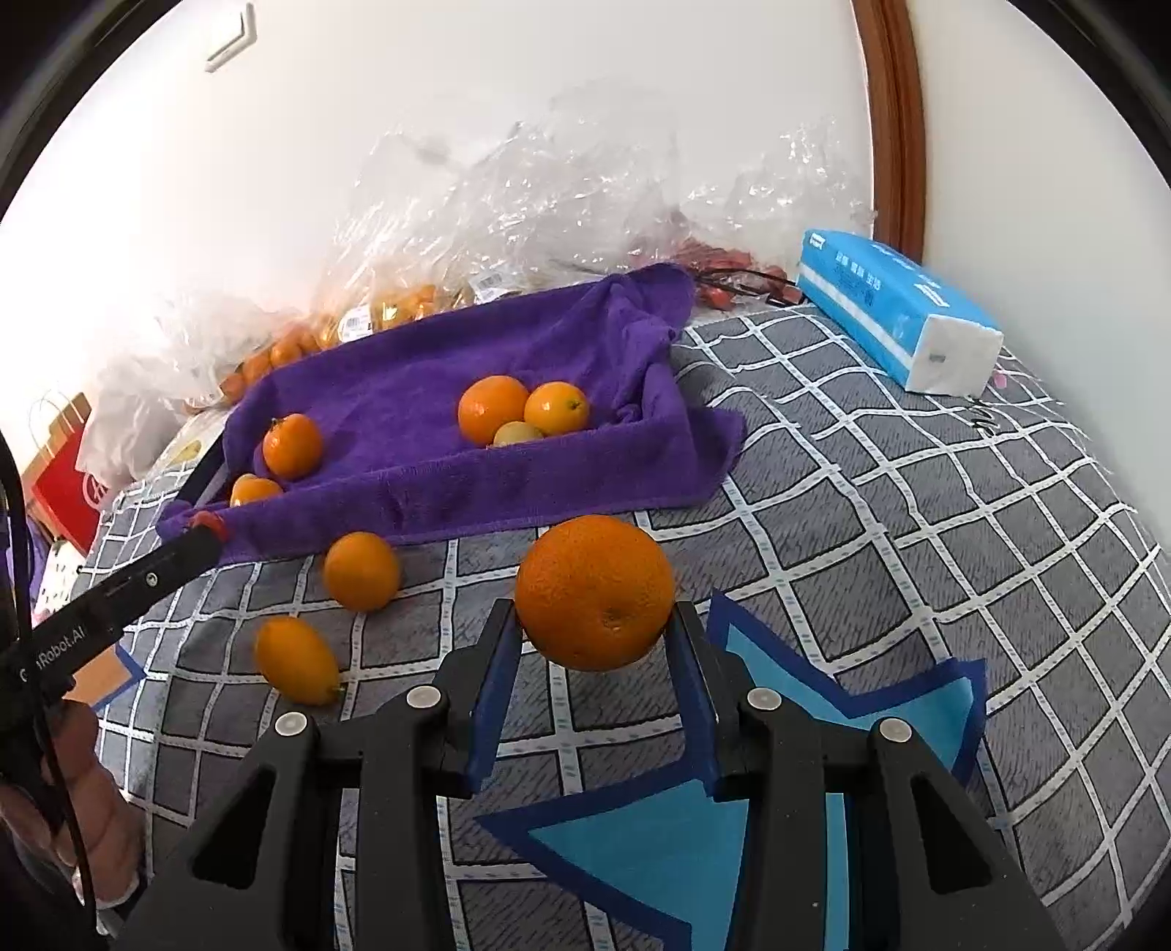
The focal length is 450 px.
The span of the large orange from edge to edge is 39 mm.
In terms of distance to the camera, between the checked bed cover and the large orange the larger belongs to the checked bed cover.
